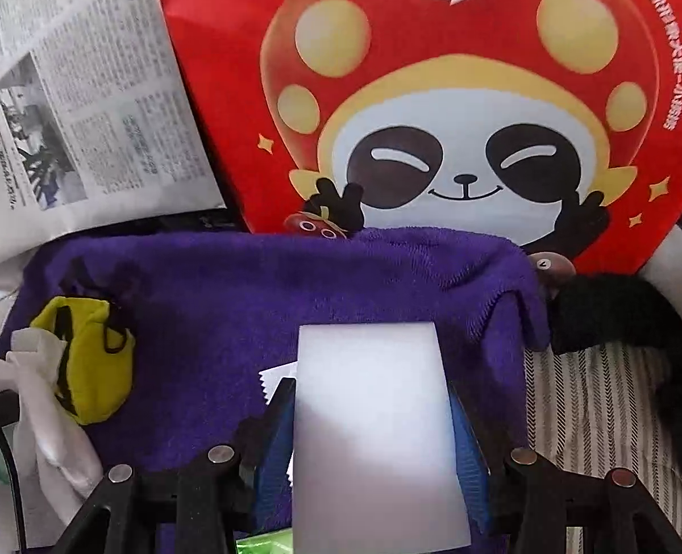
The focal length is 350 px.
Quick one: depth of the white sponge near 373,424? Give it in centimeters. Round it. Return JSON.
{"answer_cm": 10}
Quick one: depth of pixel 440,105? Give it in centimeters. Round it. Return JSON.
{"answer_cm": 11}
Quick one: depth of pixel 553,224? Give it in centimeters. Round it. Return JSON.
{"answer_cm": 13}
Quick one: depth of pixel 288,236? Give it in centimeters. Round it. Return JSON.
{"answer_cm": 16}
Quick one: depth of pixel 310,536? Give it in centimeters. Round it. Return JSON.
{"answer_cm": 8}
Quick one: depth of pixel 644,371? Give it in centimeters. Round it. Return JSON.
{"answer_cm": 13}
